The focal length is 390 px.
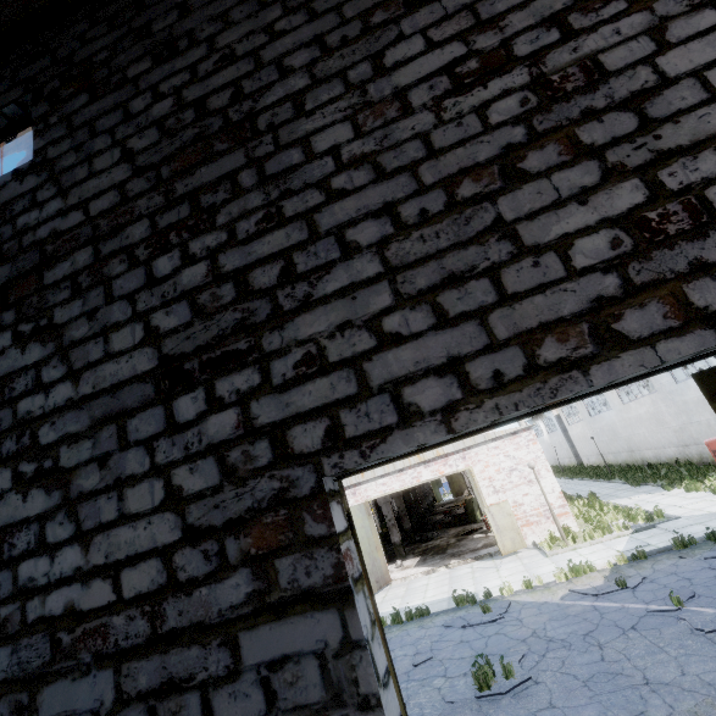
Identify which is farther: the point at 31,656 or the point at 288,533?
the point at 31,656

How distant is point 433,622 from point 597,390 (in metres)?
12.8

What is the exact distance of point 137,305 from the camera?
3217 millimetres

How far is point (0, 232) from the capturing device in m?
3.91

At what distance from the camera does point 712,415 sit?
71.2 ft

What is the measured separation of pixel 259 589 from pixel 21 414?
8.35 ft

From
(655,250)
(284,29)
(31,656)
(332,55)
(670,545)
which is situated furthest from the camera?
(670,545)

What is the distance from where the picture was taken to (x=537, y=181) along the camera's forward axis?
2.67 m

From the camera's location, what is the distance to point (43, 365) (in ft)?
10.8

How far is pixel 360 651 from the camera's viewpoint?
2.16 meters

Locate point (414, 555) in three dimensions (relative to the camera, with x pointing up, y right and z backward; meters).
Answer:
(-12.23, 3.45, -24.21)

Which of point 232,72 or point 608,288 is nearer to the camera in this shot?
point 608,288

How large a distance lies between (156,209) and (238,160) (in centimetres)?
86

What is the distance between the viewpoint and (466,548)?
70.4ft

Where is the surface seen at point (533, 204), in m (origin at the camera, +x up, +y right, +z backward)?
(1.02, 1.17, -2.63)

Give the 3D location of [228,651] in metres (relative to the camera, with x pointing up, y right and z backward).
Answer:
(-1.77, -0.78, -2.32)

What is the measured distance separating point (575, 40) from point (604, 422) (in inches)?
1574

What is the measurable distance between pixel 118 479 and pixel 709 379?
196 inches

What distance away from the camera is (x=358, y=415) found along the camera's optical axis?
8.29 ft

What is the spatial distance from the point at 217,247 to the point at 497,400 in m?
2.44

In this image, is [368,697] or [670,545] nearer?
[368,697]

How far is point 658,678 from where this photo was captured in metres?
6.64

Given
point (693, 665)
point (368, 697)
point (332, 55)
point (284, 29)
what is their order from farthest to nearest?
point (693, 665) → point (284, 29) → point (332, 55) → point (368, 697)
